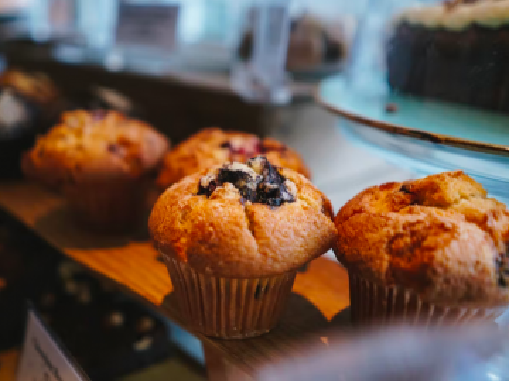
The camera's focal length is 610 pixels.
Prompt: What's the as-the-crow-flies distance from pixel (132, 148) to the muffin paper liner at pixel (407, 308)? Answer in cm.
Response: 20.6 centimetres

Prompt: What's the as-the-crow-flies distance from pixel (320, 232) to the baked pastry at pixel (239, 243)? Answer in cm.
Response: 3.9 centimetres

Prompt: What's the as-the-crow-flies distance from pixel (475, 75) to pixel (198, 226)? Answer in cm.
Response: 15.6 centimetres

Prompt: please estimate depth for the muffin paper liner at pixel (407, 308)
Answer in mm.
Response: 254 millimetres

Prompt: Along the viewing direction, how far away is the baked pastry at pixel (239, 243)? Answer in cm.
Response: 26.4 centimetres

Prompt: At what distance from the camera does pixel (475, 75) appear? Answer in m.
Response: 0.298 metres

